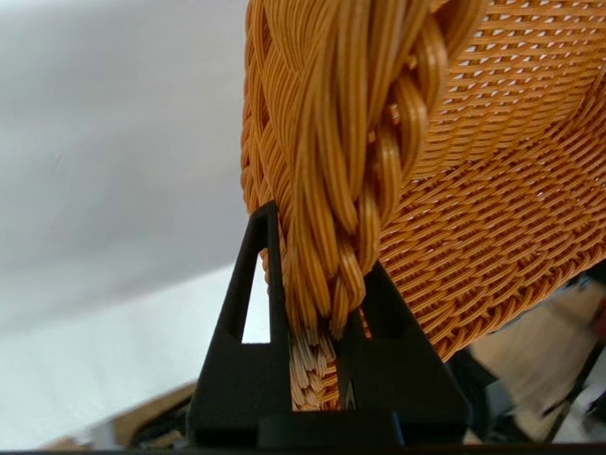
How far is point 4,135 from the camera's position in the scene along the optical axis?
0.683 feet

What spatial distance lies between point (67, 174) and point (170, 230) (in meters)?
0.077

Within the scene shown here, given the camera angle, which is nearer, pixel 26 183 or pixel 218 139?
pixel 26 183

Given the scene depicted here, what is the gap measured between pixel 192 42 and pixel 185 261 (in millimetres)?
152

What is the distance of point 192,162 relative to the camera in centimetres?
27.0

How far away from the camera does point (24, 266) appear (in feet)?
0.802

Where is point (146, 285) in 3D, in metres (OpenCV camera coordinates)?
(-0.117, 0.044, 0.295)

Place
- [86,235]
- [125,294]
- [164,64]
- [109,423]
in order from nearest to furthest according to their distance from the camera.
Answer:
[164,64] → [86,235] → [125,294] → [109,423]

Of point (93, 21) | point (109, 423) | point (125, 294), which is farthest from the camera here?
point (109, 423)

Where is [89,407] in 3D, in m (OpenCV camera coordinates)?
(-0.176, 0.149, 0.320)

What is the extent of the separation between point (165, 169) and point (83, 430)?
239 millimetres

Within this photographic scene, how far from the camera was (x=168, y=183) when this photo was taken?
0.878 ft

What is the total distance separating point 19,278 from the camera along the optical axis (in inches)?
9.69

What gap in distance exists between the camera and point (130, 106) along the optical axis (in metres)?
0.234

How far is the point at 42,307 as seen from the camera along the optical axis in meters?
0.262

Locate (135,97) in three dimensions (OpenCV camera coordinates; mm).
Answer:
(-99, -77, 233)

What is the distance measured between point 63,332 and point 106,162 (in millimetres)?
131

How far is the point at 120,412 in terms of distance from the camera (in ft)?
1.113

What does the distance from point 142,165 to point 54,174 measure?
51 millimetres

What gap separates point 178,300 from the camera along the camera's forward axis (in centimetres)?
31.5

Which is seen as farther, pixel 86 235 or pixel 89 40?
pixel 86 235

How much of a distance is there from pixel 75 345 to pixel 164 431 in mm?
168

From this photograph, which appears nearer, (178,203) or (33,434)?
(178,203)
